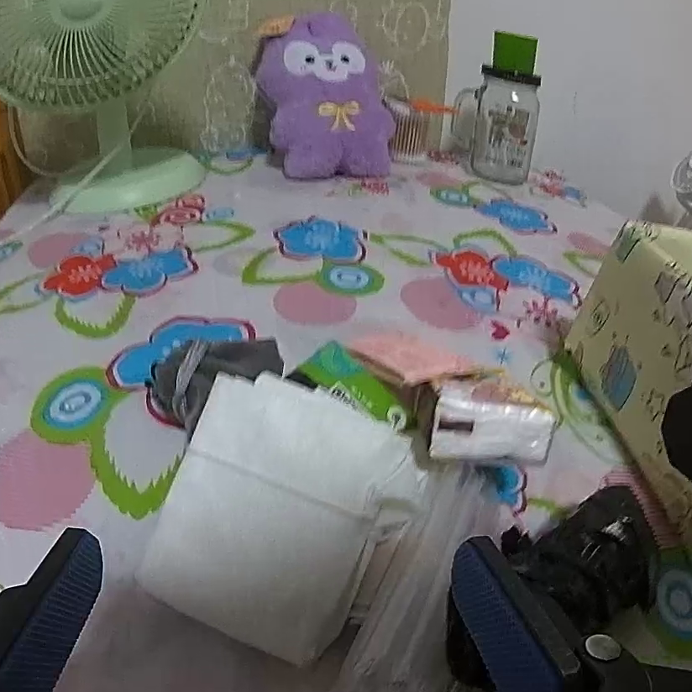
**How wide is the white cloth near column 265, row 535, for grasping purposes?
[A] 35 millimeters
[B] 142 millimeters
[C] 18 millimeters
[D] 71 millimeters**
[D] 71 millimeters

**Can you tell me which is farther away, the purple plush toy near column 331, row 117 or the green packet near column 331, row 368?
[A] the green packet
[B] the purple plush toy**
[B] the purple plush toy

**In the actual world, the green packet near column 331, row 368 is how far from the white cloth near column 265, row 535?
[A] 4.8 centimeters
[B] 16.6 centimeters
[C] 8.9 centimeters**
[C] 8.9 centimeters

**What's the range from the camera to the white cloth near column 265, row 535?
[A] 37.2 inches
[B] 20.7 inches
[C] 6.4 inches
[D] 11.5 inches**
[C] 6.4 inches

